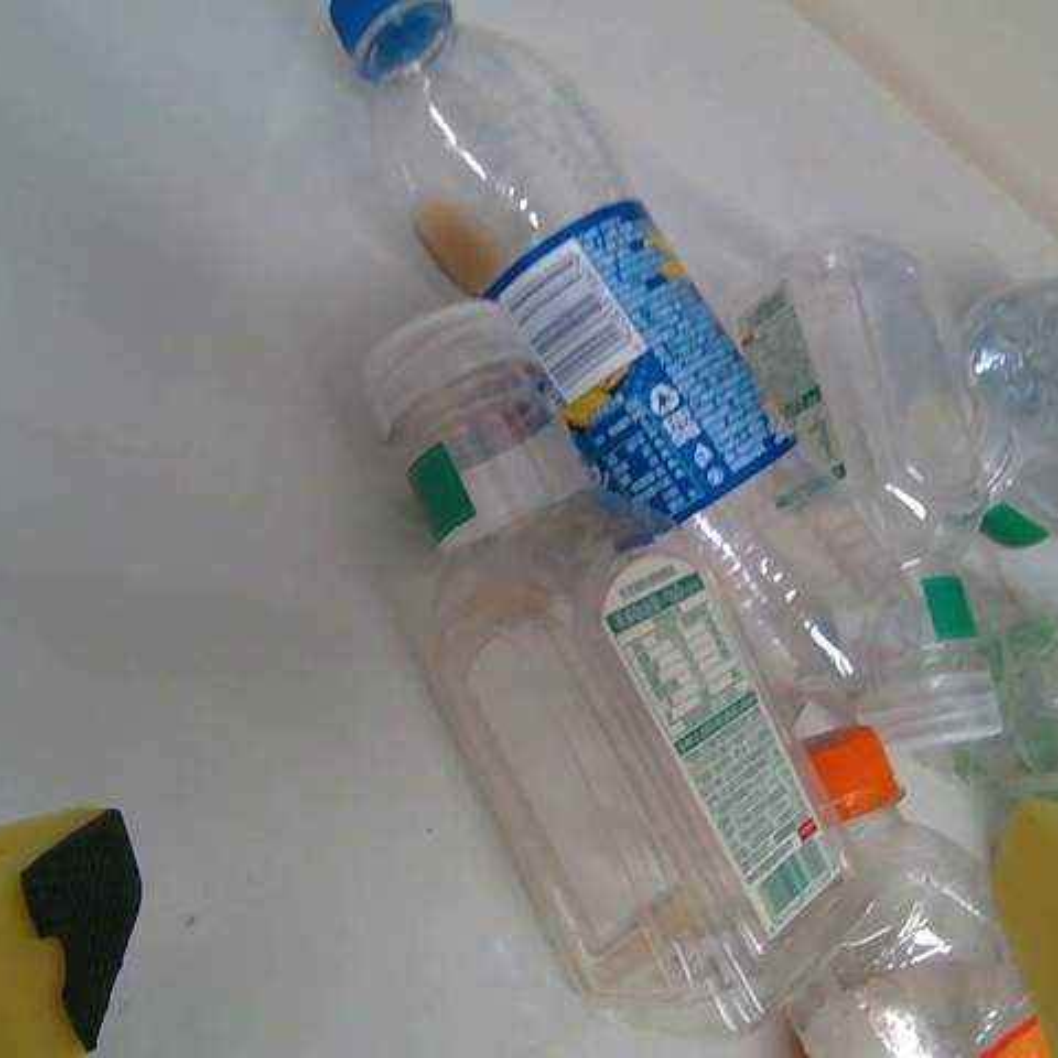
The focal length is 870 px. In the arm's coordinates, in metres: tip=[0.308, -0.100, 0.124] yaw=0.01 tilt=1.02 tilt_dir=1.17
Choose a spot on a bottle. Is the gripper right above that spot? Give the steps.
Bottle: at (505, 175)
Where the gripper would land: (276, 896)
Gap right in the image: about 0.025 m
Gap up in the image: about 0.173 m
Image right, in the arm's axes = (cos(yaw), sin(yaw)) = (cos(0.01), sin(0.01)) = (1.000, 0.010)
Image up, in the arm's axes = (-sin(yaw), cos(yaw)) = (-0.010, 1.000)
Move = gap right * image right + gap up * image up = 0.025 * (1.000, 0.010) + 0.173 * (-0.010, 1.000) = (0.023, 0.173) m
New position = tip + move = (0.308, -0.100) + (0.023, 0.173) = (0.331, 0.073) m
Length of the move = sqrt(0.023^2 + 0.173^2) = 0.175 m
Lined up (within 0.02 m)? 0.175 >= 0.02, so no
